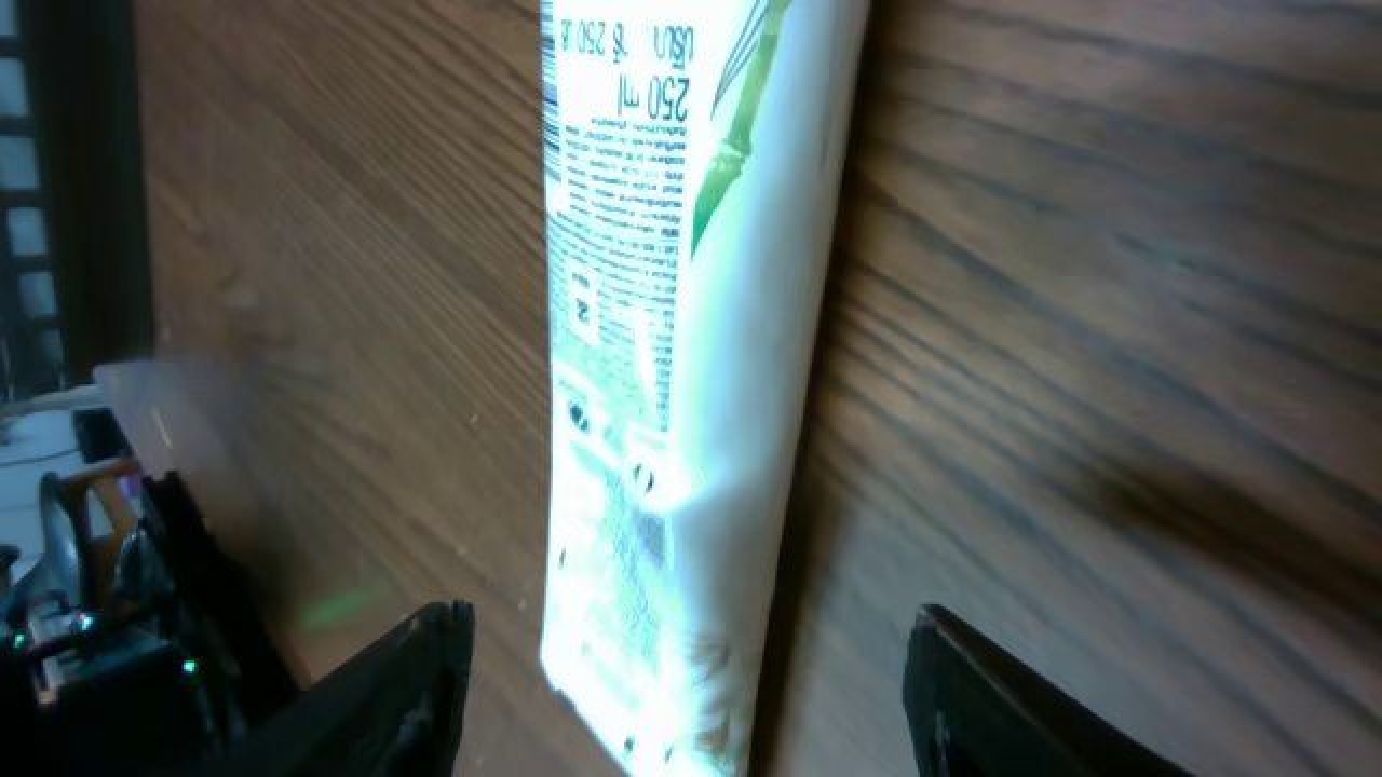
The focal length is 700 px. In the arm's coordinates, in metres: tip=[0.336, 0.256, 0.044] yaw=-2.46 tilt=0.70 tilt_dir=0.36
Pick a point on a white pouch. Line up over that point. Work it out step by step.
White pouch: pixel (726, 121)
Going straight down, the gripper lands at: (855, 520)
Gap right in the picture ≈ -0.009 m
Gap up in the picture ≈ 0.069 m
Picture right, in the arm's axes = (cos(yaw), sin(yaw)) = (cos(-2.46), sin(-2.46)) = (-0.777, -0.630)
Picture up, in the arm's axes = (-sin(yaw), cos(yaw)) = (0.630, -0.777)
Move = gap right × picture right + gap up × picture up = -0.009 × (-0.777, -0.630) + 0.069 × (0.630, -0.777) = (0.050, -0.048) m
Target = tip + move = (0.336, 0.256) + (0.050, -0.048) = (0.386, 0.208) m
Distance to move = √(0.050² + (-0.048)²) = 0.069 m
Lined up before the move (within 0.02 m)? 0.069 ≥ 0.02, so no
